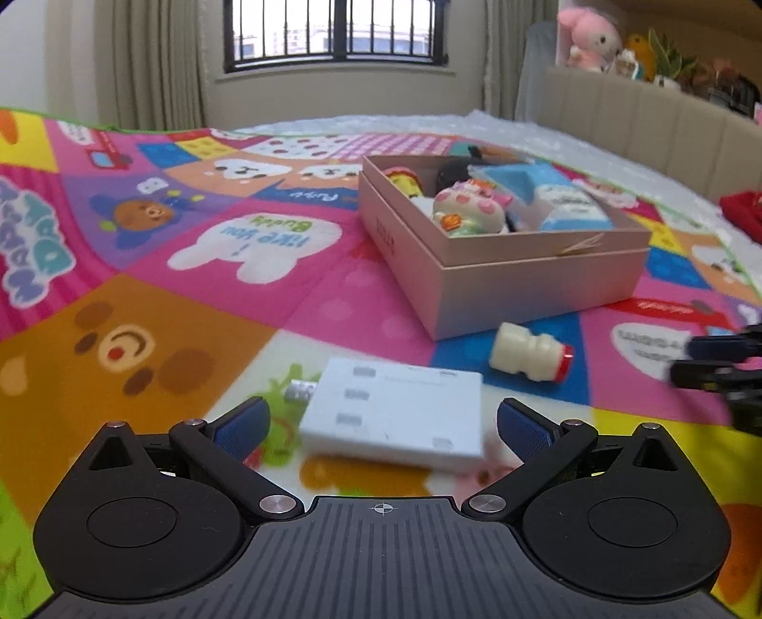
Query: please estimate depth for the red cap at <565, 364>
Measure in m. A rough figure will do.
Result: 0.17 meters.
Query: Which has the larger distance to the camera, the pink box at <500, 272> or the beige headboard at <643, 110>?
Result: The beige headboard.
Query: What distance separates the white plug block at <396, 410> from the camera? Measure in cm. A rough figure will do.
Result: 15 centimeters.
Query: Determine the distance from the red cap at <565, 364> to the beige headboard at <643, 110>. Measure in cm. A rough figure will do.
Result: 133 centimeters.
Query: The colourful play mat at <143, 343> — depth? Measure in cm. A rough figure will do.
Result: 20 centimeters.
